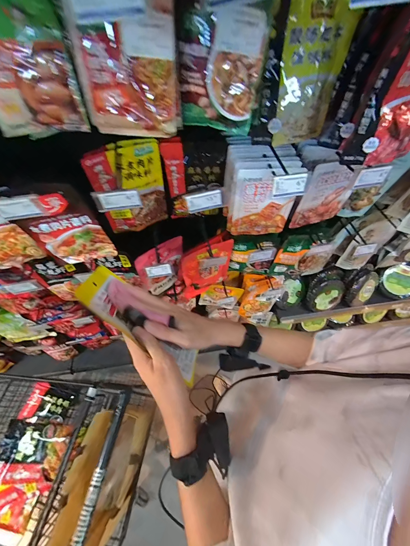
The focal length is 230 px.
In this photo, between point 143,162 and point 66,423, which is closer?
point 143,162

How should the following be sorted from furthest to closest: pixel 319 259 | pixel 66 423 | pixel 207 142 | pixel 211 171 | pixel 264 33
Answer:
pixel 319 259
pixel 66 423
pixel 211 171
pixel 207 142
pixel 264 33

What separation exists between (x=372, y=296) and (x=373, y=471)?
4.262 ft

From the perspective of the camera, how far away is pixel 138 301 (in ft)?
1.243

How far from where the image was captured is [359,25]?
34.1 centimetres

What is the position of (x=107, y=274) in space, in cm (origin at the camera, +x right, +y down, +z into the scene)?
(-17.4, 0.3, 40.8)

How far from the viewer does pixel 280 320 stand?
121.6cm

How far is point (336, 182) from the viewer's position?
0.557 m

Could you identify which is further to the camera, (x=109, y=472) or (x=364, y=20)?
(x=109, y=472)

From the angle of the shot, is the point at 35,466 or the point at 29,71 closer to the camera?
the point at 29,71

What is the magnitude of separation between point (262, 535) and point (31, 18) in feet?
2.079

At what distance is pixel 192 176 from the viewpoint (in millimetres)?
585

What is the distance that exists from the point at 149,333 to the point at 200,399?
0.866 m

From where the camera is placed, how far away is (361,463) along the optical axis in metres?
0.191

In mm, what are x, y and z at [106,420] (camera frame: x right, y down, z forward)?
(-326, 489, 761)

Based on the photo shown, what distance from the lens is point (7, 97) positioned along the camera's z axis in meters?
0.327

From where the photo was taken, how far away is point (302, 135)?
1.512 feet

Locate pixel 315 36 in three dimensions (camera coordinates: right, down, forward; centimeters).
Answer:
(16.9, -36.4, 35.3)

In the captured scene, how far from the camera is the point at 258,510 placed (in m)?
0.246

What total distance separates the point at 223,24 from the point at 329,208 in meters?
0.499

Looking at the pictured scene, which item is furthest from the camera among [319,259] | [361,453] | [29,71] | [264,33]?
[319,259]

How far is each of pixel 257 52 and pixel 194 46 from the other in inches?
3.35

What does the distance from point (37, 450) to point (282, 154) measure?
1.053 m
